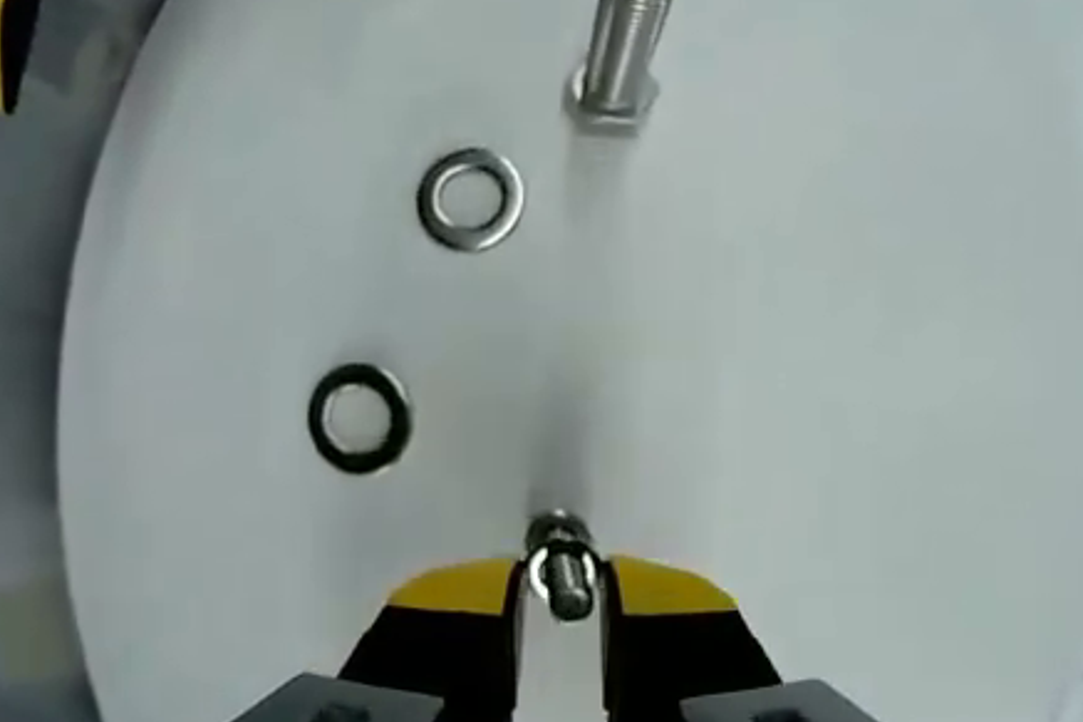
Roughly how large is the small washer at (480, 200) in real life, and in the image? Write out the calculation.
True size ≈ 3.6 cm
Endpoints: (417, 200), (524, 200)
Size in pixels = 524 − 417 = 107 px
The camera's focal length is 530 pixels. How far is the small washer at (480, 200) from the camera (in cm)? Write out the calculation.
Depth = focal length × true size / size in pixels = 530 × 3.6 / 107 = 17.8 cm
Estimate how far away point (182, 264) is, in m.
0.169
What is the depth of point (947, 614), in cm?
15.3
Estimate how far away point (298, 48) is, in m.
0.182
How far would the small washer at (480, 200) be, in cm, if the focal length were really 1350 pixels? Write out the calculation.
Depth = focal length × true size / size in pixels = 1350 × 3.6 / 107 = 45.4 cm
